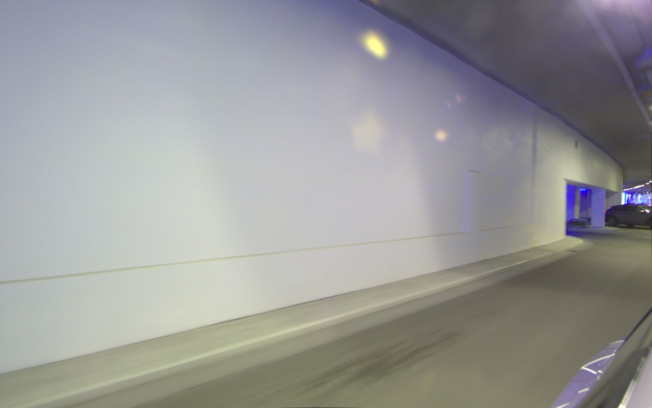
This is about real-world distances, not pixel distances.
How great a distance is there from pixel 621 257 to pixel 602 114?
17.7 ft

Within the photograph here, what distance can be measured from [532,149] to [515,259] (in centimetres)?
373

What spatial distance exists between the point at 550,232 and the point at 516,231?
329 centimetres

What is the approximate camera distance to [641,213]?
2182 cm

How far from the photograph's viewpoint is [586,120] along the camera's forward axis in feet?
41.1

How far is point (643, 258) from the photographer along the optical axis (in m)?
9.06

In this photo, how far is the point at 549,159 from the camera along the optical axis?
11.4m

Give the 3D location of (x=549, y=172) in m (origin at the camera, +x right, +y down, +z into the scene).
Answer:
(7.73, -0.88, 11.42)

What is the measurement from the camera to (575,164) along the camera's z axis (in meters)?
13.8

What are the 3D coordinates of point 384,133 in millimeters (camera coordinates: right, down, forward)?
(1060, -1077, 5639)

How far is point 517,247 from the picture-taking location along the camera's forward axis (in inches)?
372

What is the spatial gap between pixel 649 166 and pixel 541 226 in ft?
91.3

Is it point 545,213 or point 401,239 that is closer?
point 401,239

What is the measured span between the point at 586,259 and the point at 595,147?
11.0 m

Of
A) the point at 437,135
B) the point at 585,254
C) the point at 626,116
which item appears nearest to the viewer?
the point at 437,135

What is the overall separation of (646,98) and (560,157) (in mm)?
3062

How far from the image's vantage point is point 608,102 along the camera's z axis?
10393 mm

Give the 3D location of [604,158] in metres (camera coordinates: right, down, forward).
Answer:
(15.70, -2.23, 18.73)

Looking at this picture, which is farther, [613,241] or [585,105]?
[613,241]

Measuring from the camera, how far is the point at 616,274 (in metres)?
7.06

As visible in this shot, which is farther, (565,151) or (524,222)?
(565,151)

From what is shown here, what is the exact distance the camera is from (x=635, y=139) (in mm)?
16464

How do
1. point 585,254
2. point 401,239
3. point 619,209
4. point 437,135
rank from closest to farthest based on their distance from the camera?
1. point 401,239
2. point 437,135
3. point 585,254
4. point 619,209
